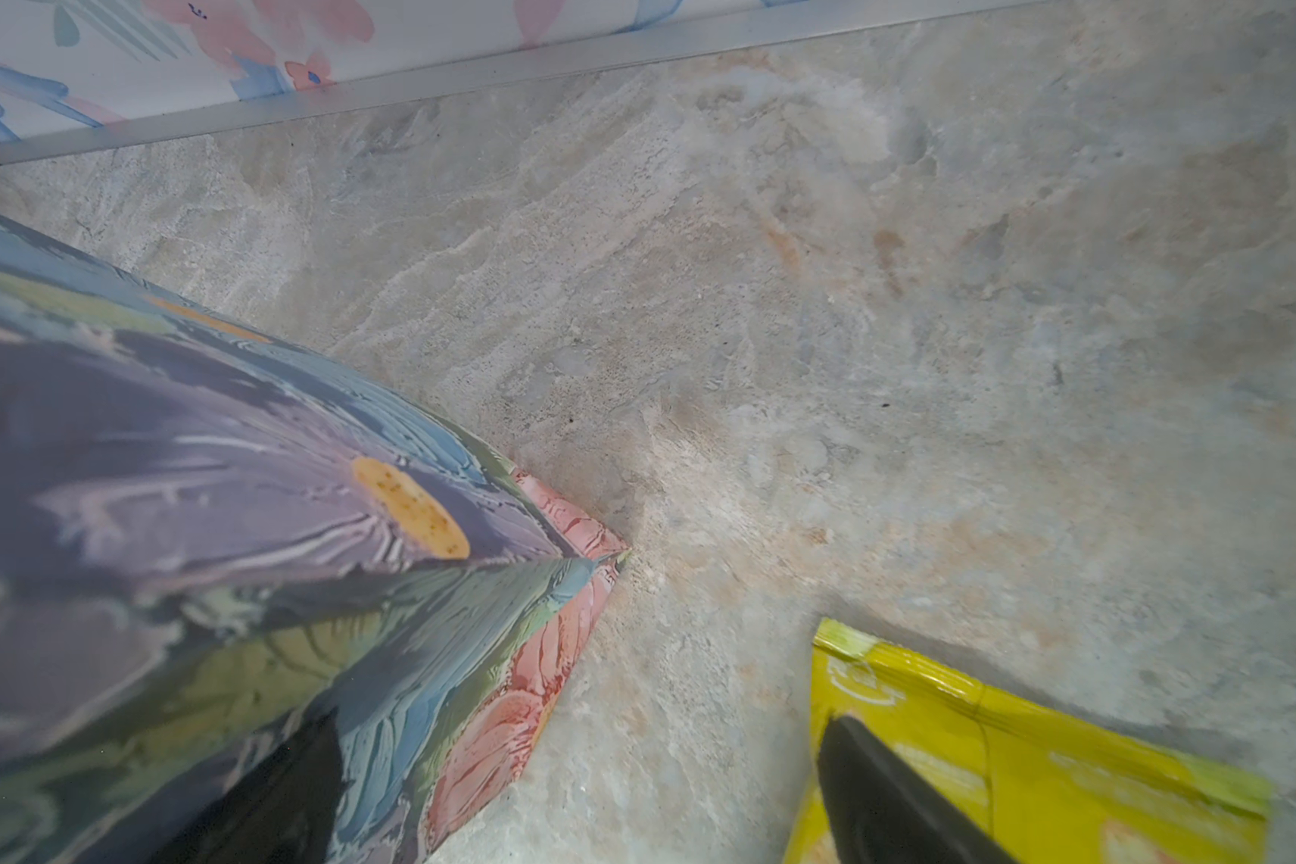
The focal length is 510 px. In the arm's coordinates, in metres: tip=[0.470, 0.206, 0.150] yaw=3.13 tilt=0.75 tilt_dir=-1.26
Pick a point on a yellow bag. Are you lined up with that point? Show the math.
Yellow bag: pixel (1138, 825)
Where the gripper would land if it went straight down: (665, 653)
Gap right in the image ~ 0.142 m
Gap up in the image ~ -0.039 m
Image right, in the arm's axes = (cos(yaw), sin(yaw)) = (cos(3.13), sin(3.13)) = (-1.000, 0.012)
Image up, in the arm's axes = (-sin(yaw), cos(yaw)) = (-0.012, -1.000)
Move = gap right * image right + gap up * image up = 0.142 * (-1.000, 0.012) + (-0.039) * (-0.012, -1.000) = (-0.142, 0.041) m
Goal = tip + move = (0.470, 0.206) + (-0.142, 0.041) = (0.328, 0.247) m
Distance to move = sqrt((-0.142)**2 + 0.041**2) = 0.148 m
Lined up (within 0.02 m)? 0.148 >= 0.02, so no
